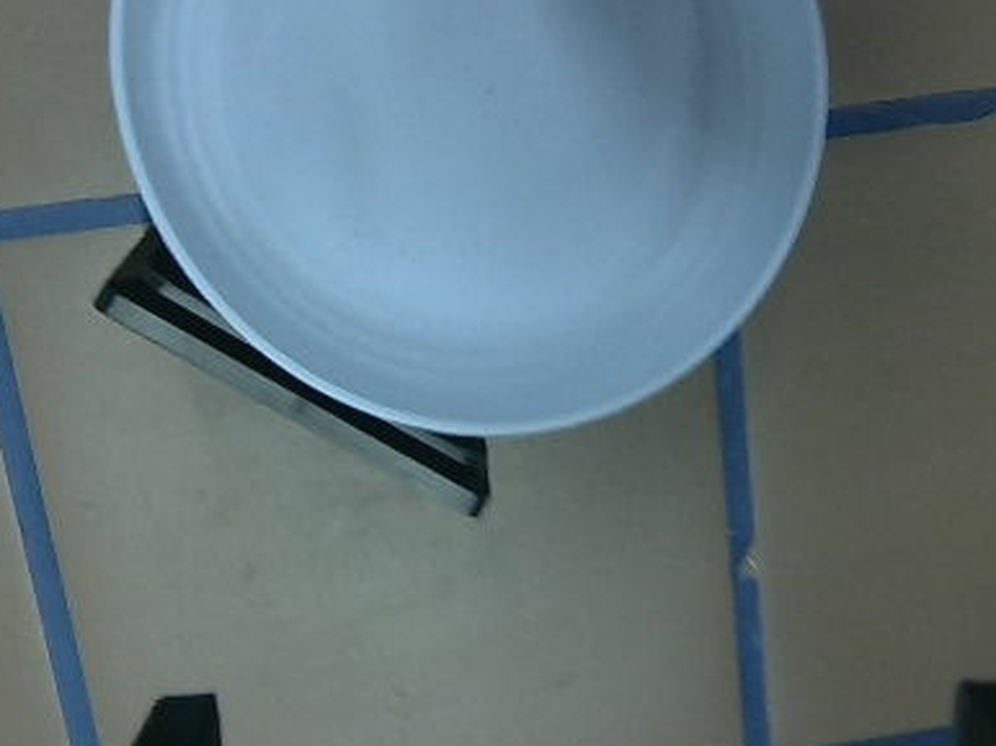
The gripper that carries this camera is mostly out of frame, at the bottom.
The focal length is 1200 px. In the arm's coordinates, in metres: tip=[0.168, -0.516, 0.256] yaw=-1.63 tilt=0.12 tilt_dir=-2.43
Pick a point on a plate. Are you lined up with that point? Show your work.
Plate: at (468, 70)
Where the gripper would land: (473, 352)
Gap right in the image ~ 0.002 m
Gap up in the image ~ 0.081 m
Image right, in the arm's axes = (cos(yaw), sin(yaw)) = (cos(-1.63), sin(-1.63)) = (-0.059, -0.998)
Image up, in the arm's axes = (-sin(yaw), cos(yaw)) = (0.998, -0.059)
Move = gap right * image right + gap up * image up = 0.002 * (-0.059, -0.998) + 0.081 * (0.998, -0.059) = (0.081, -0.007) m
Target = tip + move = (0.168, -0.516) + (0.081, -0.007) = (0.249, -0.523) m
Length of the move = sqrt(0.081**2 + (-0.007)**2) = 0.081 m
Lined up (within 0.02 m)? 0.081 >= 0.02, so no
